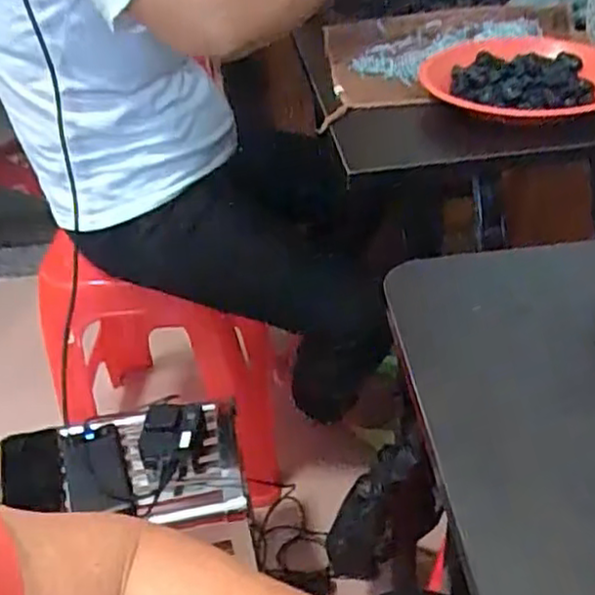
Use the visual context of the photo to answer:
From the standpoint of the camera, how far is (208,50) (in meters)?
0.840

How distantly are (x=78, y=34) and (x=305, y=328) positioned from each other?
1.624ft

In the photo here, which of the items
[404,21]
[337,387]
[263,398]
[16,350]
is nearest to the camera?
[404,21]

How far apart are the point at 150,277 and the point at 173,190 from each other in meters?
0.131

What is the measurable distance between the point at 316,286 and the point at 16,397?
3.391 ft

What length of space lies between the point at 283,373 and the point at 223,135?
67.1 centimetres

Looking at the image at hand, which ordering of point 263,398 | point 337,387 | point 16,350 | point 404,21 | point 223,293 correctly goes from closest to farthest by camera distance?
point 404,21 → point 223,293 → point 337,387 → point 263,398 → point 16,350

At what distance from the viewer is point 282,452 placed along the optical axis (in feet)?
5.456

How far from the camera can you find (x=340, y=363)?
112.5 centimetres

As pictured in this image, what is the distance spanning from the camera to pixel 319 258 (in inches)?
41.62

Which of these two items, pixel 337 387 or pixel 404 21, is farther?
pixel 337 387

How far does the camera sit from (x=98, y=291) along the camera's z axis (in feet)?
3.428

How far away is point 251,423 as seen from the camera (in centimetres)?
163.9

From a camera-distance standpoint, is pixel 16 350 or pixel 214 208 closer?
pixel 214 208

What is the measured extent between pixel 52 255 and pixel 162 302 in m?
0.172

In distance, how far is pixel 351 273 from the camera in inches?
40.76

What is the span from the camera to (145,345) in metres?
1.478

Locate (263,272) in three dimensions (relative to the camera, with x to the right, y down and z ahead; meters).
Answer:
(-0.050, -0.037, 1.052)

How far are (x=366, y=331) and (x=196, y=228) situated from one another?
0.296m

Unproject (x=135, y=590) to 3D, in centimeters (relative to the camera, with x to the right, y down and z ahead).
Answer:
(-6.1, 11.1, 26.6)

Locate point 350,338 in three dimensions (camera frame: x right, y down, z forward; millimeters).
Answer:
(82, 64, 1093)

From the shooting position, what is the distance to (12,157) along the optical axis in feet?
7.835
